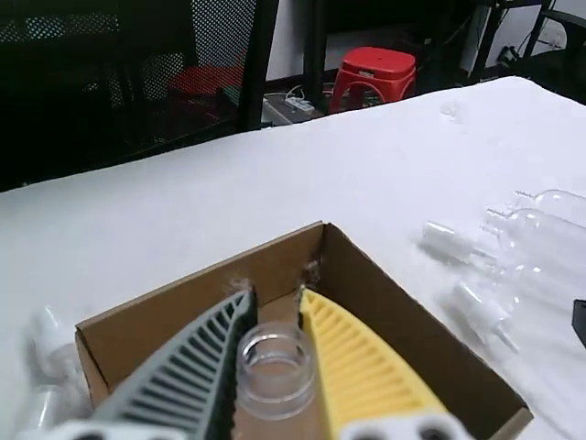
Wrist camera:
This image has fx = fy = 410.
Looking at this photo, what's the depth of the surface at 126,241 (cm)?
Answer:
Around 35.7 cm.
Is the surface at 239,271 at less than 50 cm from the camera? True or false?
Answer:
True.
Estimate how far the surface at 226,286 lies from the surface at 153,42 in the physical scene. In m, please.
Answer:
Around 0.415 m.
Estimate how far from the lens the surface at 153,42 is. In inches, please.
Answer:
Around 21.4 in.
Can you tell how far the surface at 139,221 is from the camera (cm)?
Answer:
Around 37.8 cm.
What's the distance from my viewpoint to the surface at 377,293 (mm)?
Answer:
Around 274 mm.
